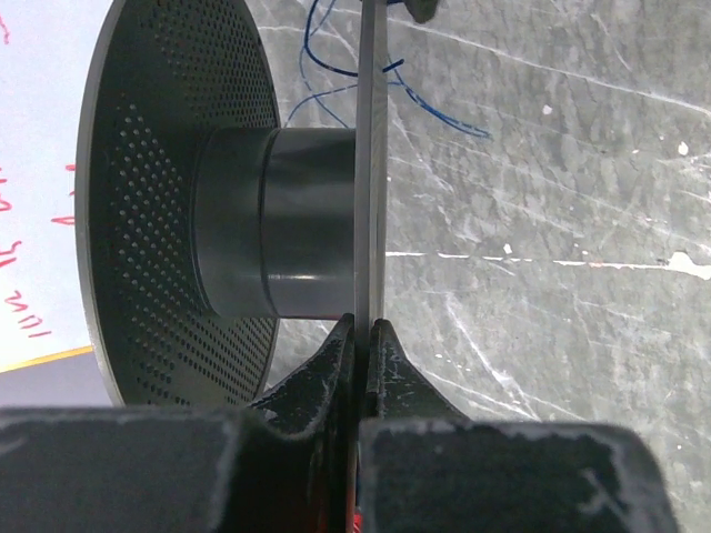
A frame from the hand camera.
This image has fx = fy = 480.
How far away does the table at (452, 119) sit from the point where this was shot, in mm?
385 mm
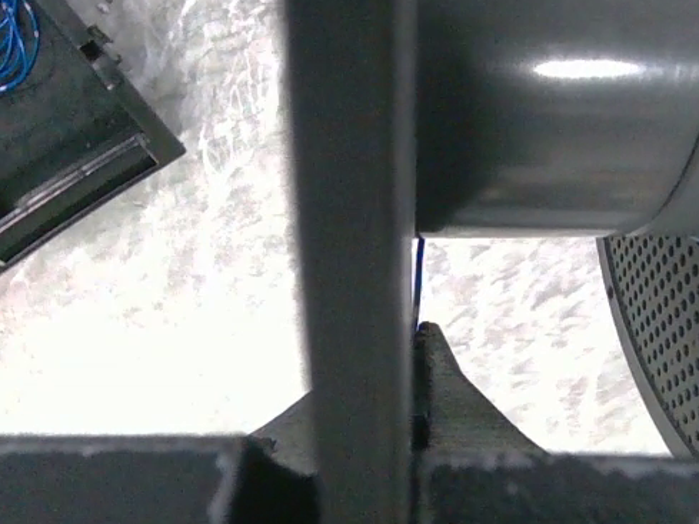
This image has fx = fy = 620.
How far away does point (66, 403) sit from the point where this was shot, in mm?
386 mm
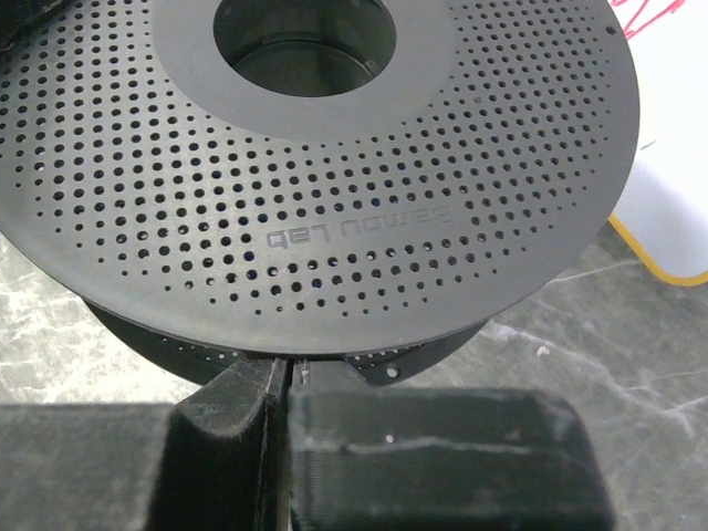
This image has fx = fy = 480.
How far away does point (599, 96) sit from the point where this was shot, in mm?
130 mm
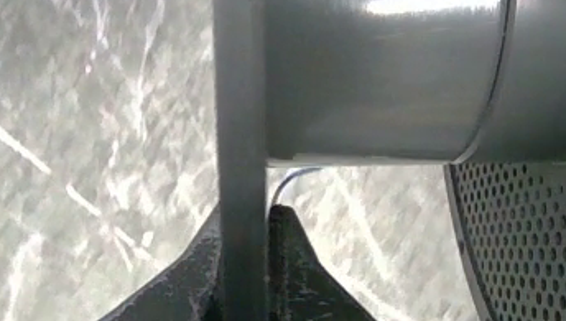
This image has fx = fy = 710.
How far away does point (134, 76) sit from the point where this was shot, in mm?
492 mm
